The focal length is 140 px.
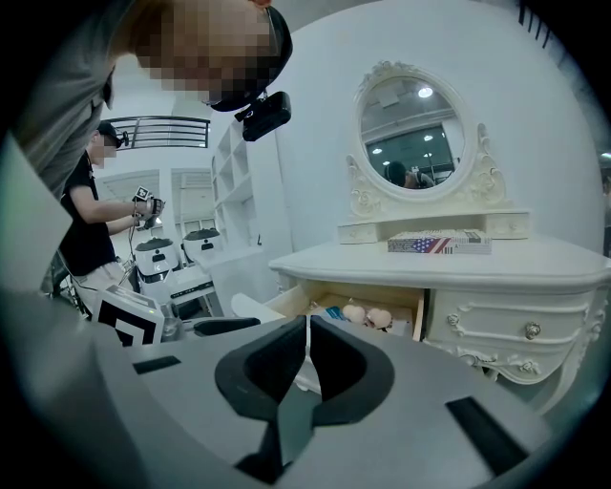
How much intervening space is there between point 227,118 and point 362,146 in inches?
82.12

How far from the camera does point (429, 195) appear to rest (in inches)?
17.52

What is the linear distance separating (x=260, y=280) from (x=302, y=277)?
56.5cm

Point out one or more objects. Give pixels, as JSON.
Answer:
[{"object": "oval mirror", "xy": [419, 139]}]

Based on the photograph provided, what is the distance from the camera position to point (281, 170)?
992 mm

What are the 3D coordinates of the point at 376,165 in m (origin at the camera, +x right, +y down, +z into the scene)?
(0.309, -0.363, 0.583)

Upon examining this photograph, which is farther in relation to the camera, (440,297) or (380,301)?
(380,301)

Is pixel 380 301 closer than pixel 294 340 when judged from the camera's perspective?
No

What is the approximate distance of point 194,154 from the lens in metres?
2.029

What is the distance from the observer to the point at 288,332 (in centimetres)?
8.2

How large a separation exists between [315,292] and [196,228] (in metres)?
4.603

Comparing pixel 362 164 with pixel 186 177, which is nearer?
pixel 362 164

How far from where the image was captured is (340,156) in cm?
67.6

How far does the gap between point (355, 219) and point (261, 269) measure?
0.623 metres

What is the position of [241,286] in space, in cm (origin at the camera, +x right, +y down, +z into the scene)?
(-39.2, 23.8, 76.4)

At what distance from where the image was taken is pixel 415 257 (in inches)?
11.17

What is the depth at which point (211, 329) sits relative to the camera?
0.157 meters

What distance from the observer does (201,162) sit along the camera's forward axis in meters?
2.155
